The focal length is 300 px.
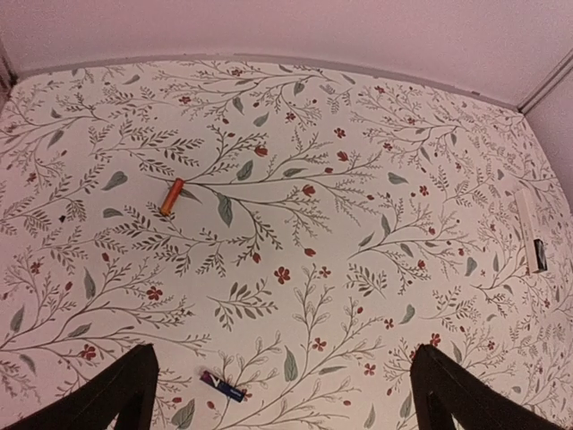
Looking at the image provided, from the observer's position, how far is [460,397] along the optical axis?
0.204 feet

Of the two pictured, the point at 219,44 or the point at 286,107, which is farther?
the point at 219,44

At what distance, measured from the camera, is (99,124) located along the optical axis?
0.329 meters

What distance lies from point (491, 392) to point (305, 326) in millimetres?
239

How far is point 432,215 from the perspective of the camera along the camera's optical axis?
0.380m

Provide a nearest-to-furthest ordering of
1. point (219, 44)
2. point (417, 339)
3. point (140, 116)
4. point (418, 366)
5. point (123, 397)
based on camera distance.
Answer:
1. point (123, 397)
2. point (418, 366)
3. point (417, 339)
4. point (140, 116)
5. point (219, 44)

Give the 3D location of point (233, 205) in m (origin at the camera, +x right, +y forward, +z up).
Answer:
(-0.054, 0.323, 0.005)

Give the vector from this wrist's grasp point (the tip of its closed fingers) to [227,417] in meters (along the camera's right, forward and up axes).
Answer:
(-0.051, 0.139, -0.136)

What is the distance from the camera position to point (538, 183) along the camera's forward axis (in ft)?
1.630

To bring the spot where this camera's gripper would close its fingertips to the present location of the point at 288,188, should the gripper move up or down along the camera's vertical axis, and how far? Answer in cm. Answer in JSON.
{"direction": "up", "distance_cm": 7.7}

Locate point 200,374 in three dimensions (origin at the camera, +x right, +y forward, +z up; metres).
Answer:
(-0.075, 0.244, -0.149)

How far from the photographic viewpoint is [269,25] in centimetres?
41.1

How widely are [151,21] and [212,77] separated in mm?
134

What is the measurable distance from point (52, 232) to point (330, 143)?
1.155 feet

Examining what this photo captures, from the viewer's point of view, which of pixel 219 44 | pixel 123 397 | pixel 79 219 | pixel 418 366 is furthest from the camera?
pixel 219 44

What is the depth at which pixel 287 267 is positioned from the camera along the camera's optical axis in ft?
1.007

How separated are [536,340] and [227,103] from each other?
1.920 feet

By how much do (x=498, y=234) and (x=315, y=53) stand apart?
16.62 inches

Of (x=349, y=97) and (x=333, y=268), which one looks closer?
(x=333, y=268)

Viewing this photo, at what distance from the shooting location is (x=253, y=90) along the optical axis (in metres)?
0.402

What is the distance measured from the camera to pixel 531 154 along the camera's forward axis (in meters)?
0.537

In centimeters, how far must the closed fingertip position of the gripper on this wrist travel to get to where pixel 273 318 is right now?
19.6

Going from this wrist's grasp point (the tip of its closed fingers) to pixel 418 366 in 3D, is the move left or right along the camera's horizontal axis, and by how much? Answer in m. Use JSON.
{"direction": "right", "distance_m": 0.046}

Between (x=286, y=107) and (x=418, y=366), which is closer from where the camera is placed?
(x=418, y=366)

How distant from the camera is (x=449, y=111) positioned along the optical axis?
0.501 m

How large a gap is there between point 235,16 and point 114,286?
395 millimetres

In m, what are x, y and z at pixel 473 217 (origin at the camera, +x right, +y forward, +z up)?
(0.284, 0.399, -0.010)
